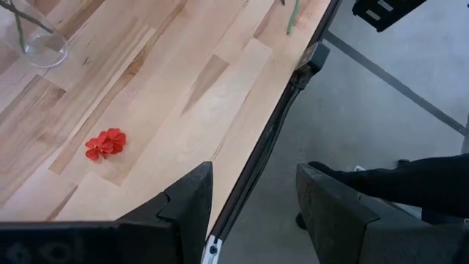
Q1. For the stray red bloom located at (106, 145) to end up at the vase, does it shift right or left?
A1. left

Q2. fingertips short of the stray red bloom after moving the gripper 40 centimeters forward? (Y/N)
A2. N

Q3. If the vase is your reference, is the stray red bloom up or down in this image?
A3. down

